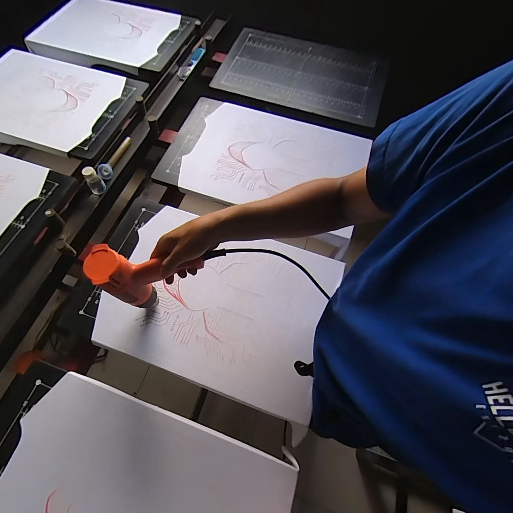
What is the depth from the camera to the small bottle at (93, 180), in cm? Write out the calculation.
Edges: (85, 167), (102, 194)
Actual size parallel to the image plane ≈ 8.9 cm
Size in pixels = √((102 − 85)² + (194 − 167)²) = 32 px
Focal length ≈ 250 px
Distance from the camera = focal length × actual size / size in pixels = 250 × 8.9 / 32 = 69.5 cm
